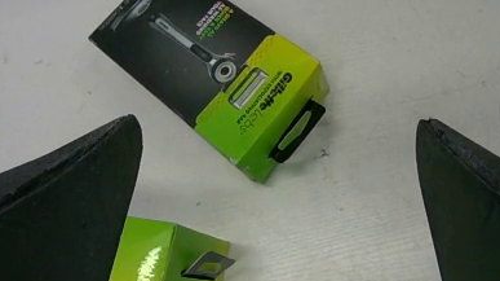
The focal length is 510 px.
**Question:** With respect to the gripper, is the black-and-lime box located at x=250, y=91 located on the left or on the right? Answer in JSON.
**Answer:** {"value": "left"}

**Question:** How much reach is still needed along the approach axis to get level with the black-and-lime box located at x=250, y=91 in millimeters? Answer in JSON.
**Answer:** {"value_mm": 144}

